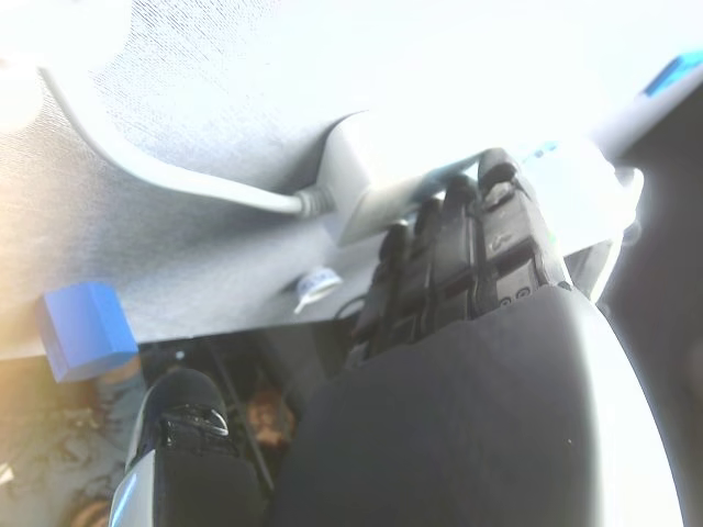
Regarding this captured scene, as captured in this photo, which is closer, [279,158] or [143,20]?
[143,20]

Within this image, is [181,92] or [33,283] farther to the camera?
[33,283]

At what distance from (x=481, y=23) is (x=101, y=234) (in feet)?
0.54

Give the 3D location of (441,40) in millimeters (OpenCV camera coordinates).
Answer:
(24, -89, 134)

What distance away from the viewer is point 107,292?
0.548ft

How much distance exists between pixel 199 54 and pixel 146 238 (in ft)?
0.30

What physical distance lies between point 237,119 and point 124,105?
33 millimetres

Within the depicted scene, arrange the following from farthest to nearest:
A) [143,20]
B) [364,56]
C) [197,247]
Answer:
[197,247] → [364,56] → [143,20]

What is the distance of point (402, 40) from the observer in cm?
12.4

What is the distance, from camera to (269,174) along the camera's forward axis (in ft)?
0.51

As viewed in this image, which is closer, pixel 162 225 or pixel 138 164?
pixel 138 164

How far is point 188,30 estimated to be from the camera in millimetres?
84

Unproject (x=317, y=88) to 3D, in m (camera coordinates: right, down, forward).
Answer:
(-0.020, -0.066, 0.124)

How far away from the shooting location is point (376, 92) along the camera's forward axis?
0.14m

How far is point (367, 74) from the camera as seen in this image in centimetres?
13.0

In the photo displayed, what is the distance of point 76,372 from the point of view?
0.15 meters

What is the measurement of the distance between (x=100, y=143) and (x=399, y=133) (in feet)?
0.34

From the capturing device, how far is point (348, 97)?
0.447 ft

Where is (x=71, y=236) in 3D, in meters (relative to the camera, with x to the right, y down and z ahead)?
(-0.109, -0.016, 0.128)

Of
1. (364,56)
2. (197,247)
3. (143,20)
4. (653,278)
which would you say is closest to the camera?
(143,20)

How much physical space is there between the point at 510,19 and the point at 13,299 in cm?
23.0

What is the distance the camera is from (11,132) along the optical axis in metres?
0.08
